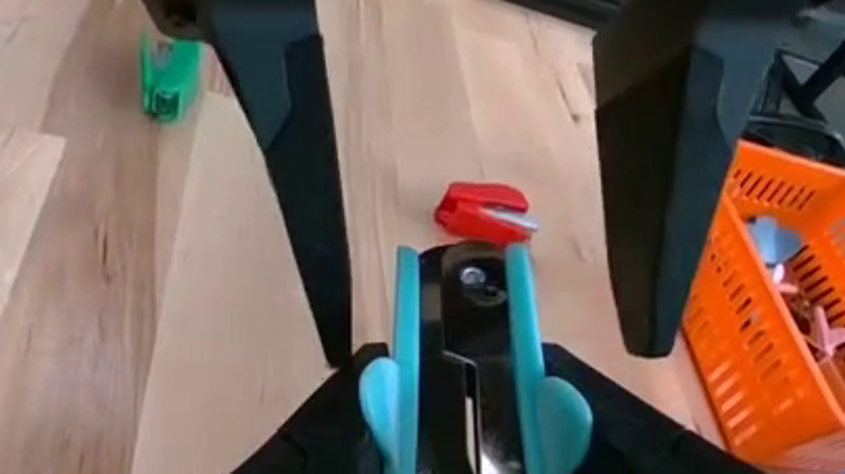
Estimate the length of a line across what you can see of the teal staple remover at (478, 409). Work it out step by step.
Physical size ≈ 2.7 cm
Edges: (360, 404), (592, 415)
Size in the image = √((592 − 360)² + (415 − 404)²) = 232 px
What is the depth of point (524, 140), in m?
0.36
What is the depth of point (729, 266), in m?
0.28
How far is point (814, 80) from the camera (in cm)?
289.3
